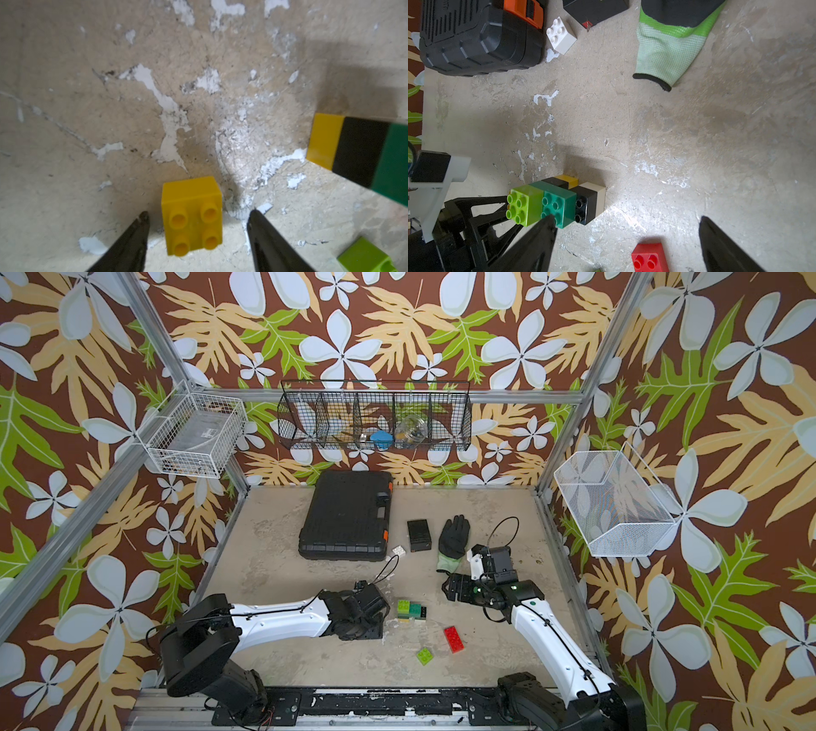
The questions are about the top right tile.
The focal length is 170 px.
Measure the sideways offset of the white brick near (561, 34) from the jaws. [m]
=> 0.090 m to the left
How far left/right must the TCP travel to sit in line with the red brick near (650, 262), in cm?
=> 2.8 cm to the right
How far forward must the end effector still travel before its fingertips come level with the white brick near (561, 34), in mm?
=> 206 mm
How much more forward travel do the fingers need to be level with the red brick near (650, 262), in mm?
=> 39 mm
